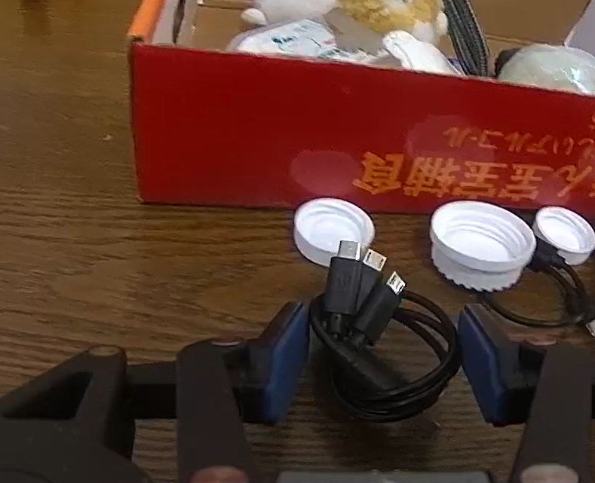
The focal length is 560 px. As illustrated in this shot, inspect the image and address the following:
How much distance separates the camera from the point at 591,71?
222 mm

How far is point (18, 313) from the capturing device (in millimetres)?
181

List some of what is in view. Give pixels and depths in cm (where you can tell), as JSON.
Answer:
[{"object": "red cardboard box", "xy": [391, 135], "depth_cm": 20.7}, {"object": "coiled black cable", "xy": [349, 301]}]

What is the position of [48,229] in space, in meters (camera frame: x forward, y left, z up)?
(0.211, 0.100, 0.003)

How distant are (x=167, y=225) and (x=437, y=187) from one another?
0.366ft

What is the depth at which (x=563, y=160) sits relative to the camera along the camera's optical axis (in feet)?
0.728

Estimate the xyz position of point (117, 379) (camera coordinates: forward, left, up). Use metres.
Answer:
(0.094, 0.032, -0.025)

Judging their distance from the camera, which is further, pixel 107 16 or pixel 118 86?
pixel 107 16

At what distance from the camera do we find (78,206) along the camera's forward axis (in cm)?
22.2

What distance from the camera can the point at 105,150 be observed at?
9.89 inches

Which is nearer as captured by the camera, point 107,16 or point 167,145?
point 167,145

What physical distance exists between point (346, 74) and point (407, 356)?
0.097 meters

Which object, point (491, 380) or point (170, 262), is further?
point (170, 262)

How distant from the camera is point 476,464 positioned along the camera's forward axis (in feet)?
0.525

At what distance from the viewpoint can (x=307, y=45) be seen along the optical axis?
252 mm

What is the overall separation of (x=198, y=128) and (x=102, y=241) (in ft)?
0.191

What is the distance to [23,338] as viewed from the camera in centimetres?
17.4

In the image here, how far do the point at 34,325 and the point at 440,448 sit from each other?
0.139 metres
